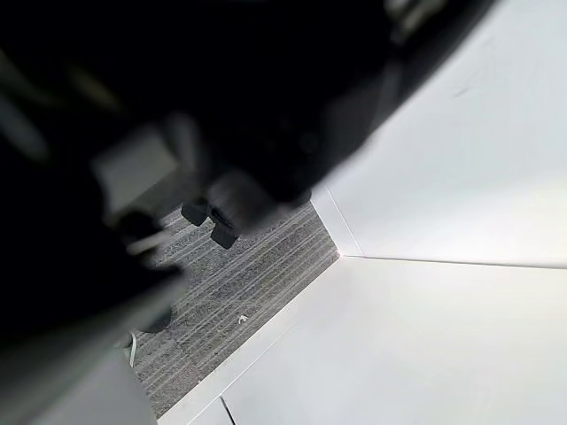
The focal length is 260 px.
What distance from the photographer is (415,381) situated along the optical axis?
38.6 cm

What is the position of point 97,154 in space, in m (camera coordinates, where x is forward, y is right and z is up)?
(0.049, -0.037, 0.013)

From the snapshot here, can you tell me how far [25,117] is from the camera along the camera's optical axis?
39 millimetres

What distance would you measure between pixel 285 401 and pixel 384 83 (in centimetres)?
60.4

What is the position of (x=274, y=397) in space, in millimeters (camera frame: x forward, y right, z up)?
(552, -46, -361)

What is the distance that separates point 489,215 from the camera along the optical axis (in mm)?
411

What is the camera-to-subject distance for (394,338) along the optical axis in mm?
463

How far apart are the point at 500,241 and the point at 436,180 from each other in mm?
154

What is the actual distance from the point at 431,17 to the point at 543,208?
0.372m

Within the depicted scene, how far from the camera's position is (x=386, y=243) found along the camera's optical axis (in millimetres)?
681

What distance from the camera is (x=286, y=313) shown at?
30.27 inches

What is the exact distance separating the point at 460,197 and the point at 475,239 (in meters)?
0.076

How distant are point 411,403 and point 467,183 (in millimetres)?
357

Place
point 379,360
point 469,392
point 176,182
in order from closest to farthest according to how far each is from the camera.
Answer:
point 176,182 → point 469,392 → point 379,360

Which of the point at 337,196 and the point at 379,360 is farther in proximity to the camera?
the point at 337,196

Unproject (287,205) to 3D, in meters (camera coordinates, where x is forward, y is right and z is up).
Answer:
(0.083, -0.003, 0.006)

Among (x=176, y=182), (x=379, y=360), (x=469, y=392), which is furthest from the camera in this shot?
(x=379, y=360)

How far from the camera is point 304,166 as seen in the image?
69mm

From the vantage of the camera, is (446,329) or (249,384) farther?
(249,384)

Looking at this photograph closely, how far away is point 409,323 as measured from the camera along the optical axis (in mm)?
463

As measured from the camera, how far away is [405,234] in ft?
2.016

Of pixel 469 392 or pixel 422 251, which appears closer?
pixel 469 392

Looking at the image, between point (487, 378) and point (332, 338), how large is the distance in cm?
31.3
